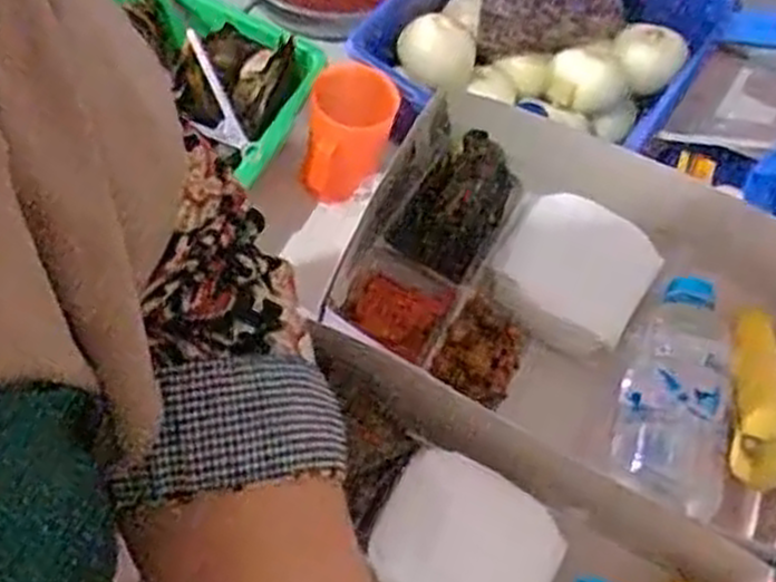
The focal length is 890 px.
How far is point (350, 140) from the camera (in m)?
0.853
